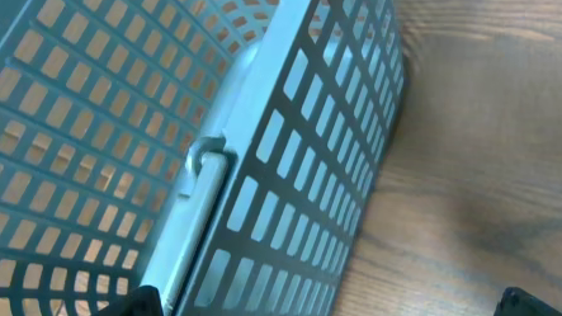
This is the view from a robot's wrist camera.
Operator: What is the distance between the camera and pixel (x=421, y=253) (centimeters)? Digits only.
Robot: 38.0
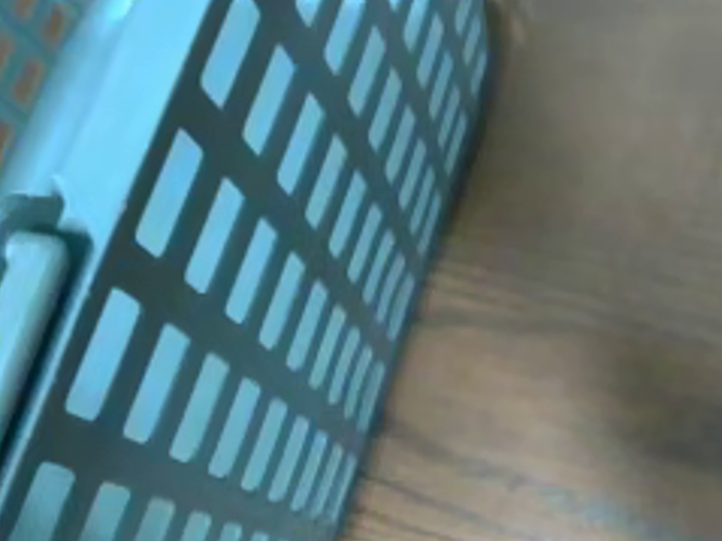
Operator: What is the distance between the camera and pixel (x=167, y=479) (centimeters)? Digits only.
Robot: 21.4
